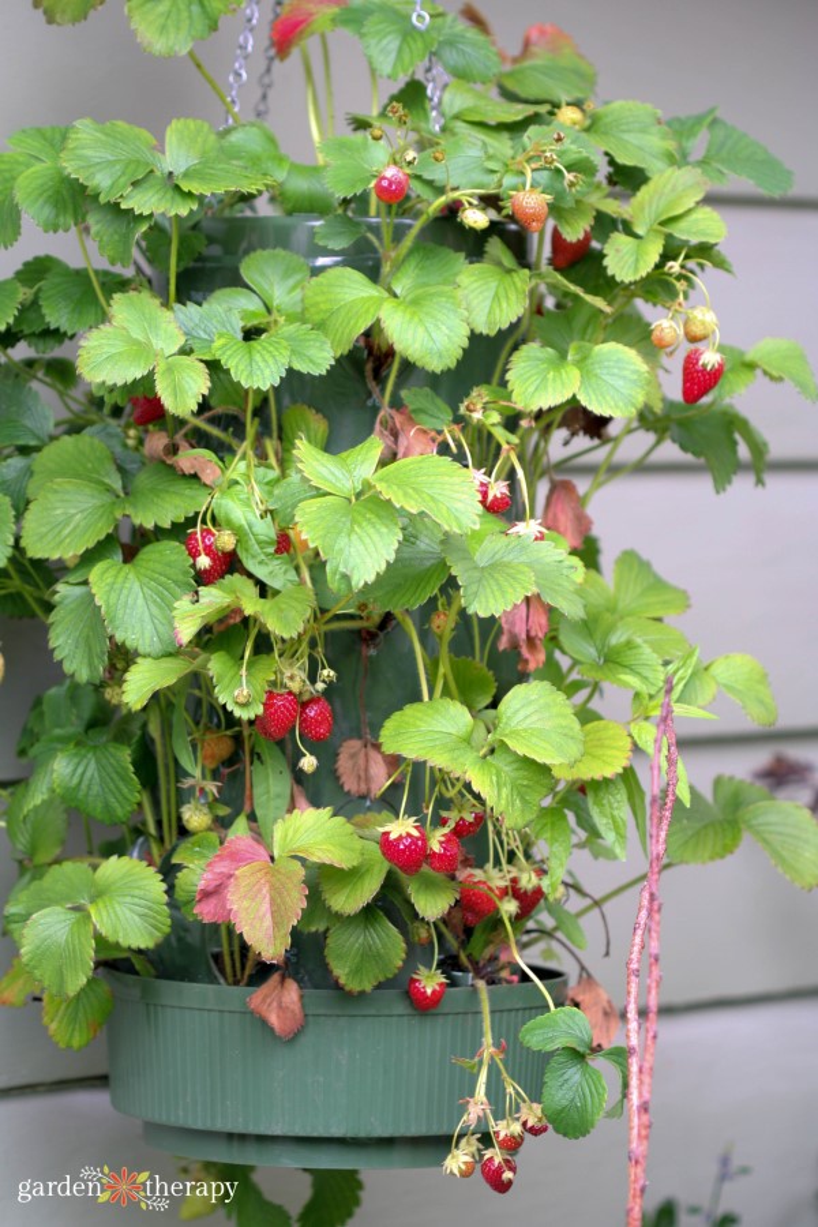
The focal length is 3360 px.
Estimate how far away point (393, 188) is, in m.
1.93
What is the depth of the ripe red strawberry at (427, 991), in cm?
191.4
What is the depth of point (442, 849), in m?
1.88
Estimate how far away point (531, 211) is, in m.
1.94
